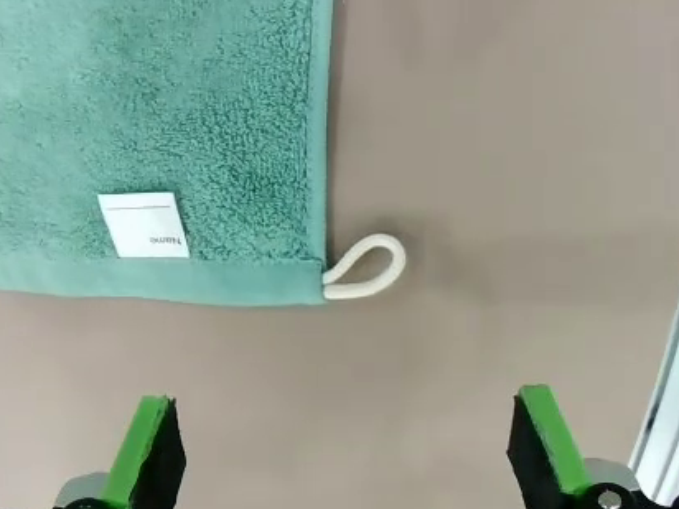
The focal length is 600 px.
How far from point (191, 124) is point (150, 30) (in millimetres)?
39

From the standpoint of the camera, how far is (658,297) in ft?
0.705

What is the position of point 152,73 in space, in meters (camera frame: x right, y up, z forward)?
(-0.069, 0.066, 0.206)

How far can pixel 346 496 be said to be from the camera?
0.876ft

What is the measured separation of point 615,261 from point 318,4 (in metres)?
0.144

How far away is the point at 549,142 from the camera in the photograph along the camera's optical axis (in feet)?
0.655

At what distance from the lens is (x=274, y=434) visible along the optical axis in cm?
25.8

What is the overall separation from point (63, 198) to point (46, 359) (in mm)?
84

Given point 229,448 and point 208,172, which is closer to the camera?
point 208,172

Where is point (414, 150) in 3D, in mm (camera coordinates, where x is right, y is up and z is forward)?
(26, 36, 207)

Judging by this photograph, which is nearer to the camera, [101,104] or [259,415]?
[101,104]

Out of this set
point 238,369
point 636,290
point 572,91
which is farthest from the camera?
point 238,369

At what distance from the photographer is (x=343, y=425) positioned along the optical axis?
25.2 centimetres

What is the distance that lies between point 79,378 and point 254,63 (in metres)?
0.167

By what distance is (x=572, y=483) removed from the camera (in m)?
0.101

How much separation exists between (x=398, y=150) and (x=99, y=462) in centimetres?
21.6

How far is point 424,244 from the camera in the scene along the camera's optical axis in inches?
8.60

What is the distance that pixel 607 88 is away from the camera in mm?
190

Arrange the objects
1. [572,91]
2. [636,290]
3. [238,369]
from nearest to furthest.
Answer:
[572,91]
[636,290]
[238,369]

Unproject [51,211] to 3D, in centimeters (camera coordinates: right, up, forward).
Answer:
(-12.0, 1.7, 23.1)

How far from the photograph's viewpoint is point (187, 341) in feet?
0.806

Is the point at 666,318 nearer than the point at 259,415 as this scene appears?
Yes

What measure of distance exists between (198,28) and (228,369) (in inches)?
5.44
